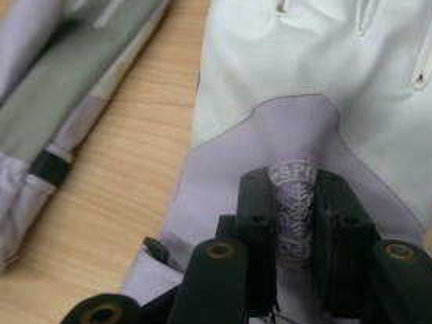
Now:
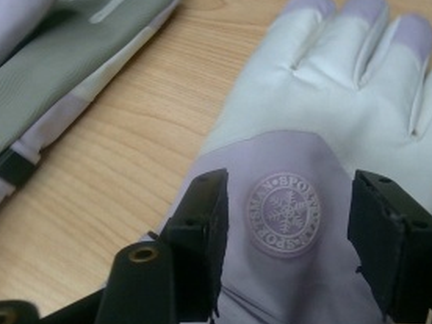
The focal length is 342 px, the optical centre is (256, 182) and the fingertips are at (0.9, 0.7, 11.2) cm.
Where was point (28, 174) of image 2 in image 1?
[64, 174]
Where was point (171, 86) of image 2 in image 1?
[178, 74]
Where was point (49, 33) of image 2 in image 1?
[59, 44]
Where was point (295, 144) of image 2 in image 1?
[296, 113]
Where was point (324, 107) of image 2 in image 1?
[324, 58]
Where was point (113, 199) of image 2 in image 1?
[146, 182]
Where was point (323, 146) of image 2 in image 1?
[329, 108]
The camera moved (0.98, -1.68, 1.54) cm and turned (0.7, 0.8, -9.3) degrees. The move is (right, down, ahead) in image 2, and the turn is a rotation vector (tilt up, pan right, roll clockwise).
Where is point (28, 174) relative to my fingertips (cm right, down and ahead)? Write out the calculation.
Same point in image 1: (64, 174)
Lens distortion: small
Without the rotation = (64, 174) rotated by (-0.7, -0.8, 9.3) degrees = (61, 147)
Shift in x = 61 − 28 = 33 px
Pixels from centre = 61 − 256 = -195 px
Depth = (focal length × move right − pixels from centre × move ahead) ÷ shift = (342 × 0.98 − (-195) × 1.54) ÷ 33 = (335.16 − (-300.3)) ÷ 33 = 635.46 ÷ 33 = 19.3 cm
Right of the camera = (x − centre x) × depth ÷ focal length = (28 − 256) × 19.3 ÷ 342 = -12.9 cm
Down from the camera = (y − centre y) × depth ÷ focal length = (174 − 182) × 19.3 ÷ 342 = -0.5 cm
Offset = (right, down, depth) − fingertips = (-12.9, -0.5, 19.3) − (0.9, 0.7, 11.2) = (-13.8, -1.2, 8.1) cm
If I closed now, would that point be between the fingertips? no
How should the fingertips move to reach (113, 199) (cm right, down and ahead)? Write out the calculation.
Same point in image 1: (146, 182)
Lens distortion: small
Without the rotation = (146, 182) rotated by (-0.7, -0.8, 9.3) degrees = (142, 168)
Shift in y = 168 − 199 = -31 px
Pixels from centre = 168 − 182 = -14 px
Depth = (focal length × move down − pixels from centre × move ahead) ÷ shift = (342 × (-1.68) − (-14) × 1.54) ÷ (-31) = (-574.56 − (-21.56)) ÷ (-31) = -553 ÷ (-31) = 17.8 cm
Right of the camera = (x − centre x) × depth ÷ focal length = (113 − 256) × 17.8 ÷ 342 = -7.4 cm
Down from the camera = (y − centre y) × depth ÷ focal length = (199 − 182) × 17.8 ÷ 342 = 0.9 cm
Offset = (right, down, depth) − fingertips = (-7.4, 0.9, 17.8) − (0.9, 0.7, 11.2) = (-8.3, 0.2, 6.6) cm
If I closed now, would that point be between the fingertips? no
